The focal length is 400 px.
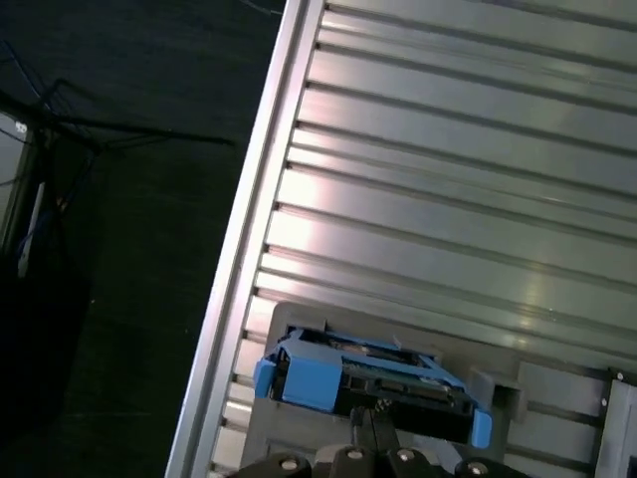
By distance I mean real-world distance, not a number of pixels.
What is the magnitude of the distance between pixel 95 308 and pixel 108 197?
0.322 m

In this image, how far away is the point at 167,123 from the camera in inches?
45.74

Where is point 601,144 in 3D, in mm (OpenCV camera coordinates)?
(257, -89, 353)

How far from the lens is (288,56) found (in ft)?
1.146

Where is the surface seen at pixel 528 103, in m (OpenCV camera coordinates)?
(0.190, -0.127, 0.353)

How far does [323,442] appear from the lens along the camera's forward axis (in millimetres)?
333

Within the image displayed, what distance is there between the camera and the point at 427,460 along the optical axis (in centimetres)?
10.9

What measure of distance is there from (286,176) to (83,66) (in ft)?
3.832

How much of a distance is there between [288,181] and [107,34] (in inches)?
46.43

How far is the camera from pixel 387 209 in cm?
34.9

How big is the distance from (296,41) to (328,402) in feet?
1.010

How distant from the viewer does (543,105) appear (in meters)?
0.353

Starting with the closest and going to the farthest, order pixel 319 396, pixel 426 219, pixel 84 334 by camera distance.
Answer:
pixel 319 396 → pixel 426 219 → pixel 84 334

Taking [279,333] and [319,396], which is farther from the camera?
[279,333]

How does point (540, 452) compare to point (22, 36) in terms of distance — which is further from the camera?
point (22, 36)

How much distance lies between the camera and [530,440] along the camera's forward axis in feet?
1.122

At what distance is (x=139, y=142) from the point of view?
1.151m
